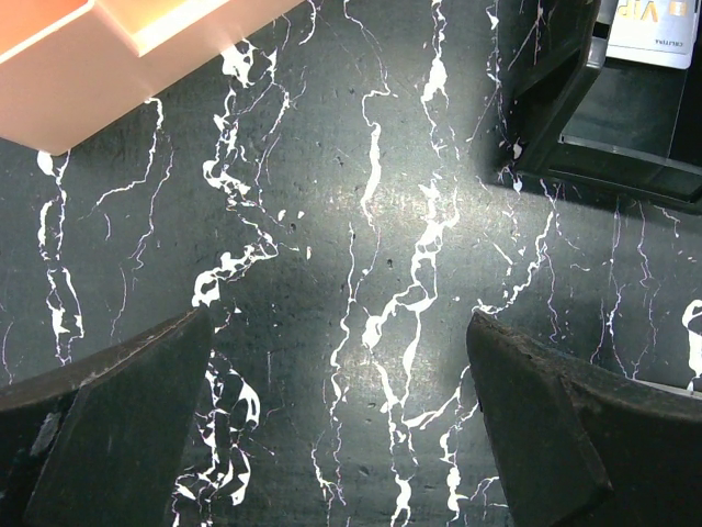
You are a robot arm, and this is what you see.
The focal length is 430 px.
Q: distance between the point at (x=47, y=286) and the point at (x=278, y=19), in centimeters?
=> 21.6 centimetres.
Where along the depth axis is the point at (x=376, y=193), counting from the camera, in centimeters?
=> 26.9 centimetres.
Camera-to-point at (x=47, y=286) range, in centimeters?
=> 26.0 centimetres.
What's the distance to the point at (x=278, y=19) from the camera position, in centimeters?
=> 26.2 centimetres.
The point at (x=539, y=484) — depth, in centimeters?
=> 9.4 centimetres.
Note to self: check how much farther the point at (x=251, y=254) is from the camera than the point at (x=191, y=362). I need it in centimeters.
=> 13.6 centimetres.
From where this photo was taken, how far away is the point at (x=354, y=243), in centimeters?
=> 26.9 centimetres.
